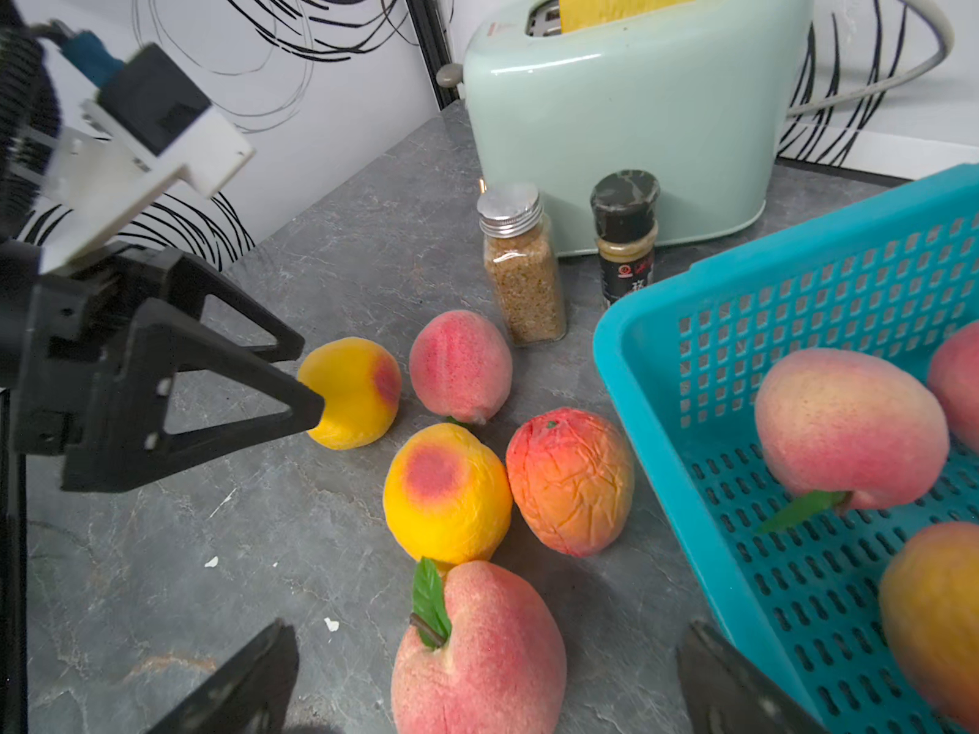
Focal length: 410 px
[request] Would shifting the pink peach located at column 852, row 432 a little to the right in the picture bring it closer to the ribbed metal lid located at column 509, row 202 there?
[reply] no
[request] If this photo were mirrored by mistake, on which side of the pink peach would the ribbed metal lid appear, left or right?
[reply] right
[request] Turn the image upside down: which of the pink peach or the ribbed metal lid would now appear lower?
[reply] the ribbed metal lid
